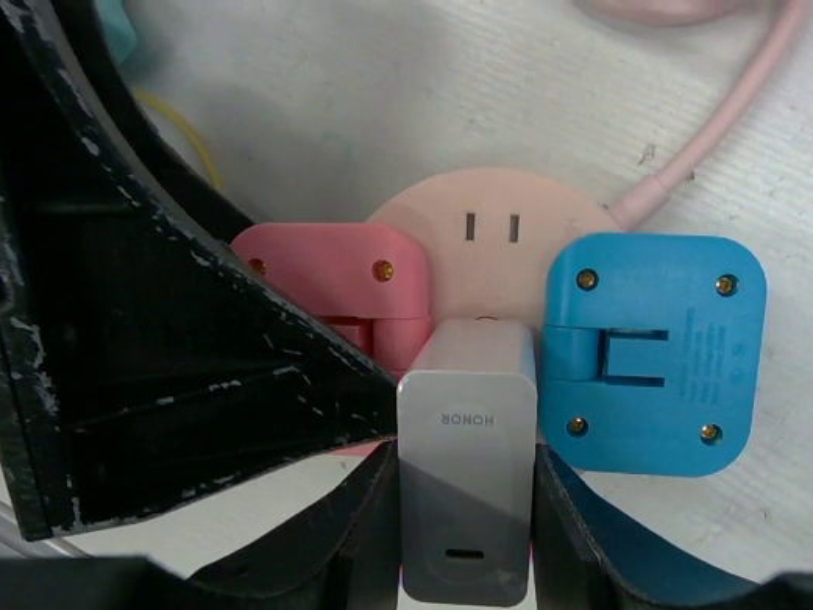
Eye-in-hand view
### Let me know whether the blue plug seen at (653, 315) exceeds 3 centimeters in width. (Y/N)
Y.

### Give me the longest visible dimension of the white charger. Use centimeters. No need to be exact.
Roughly 7 centimeters.

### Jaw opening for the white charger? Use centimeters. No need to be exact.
Roughly 3 centimeters.

